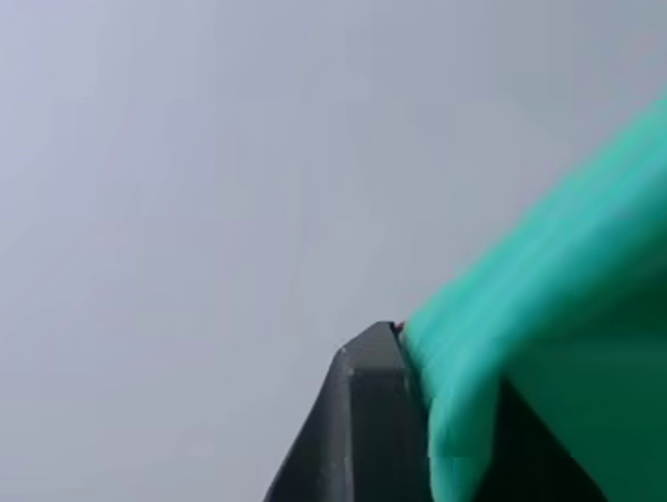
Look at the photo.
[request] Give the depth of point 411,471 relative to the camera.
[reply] 6.5 centimeters
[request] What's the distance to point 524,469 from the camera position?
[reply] 6.3 centimeters
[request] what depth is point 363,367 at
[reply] 8.0 centimeters
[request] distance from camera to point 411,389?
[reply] 7.4 centimeters
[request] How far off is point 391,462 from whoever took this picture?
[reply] 6.6 centimeters
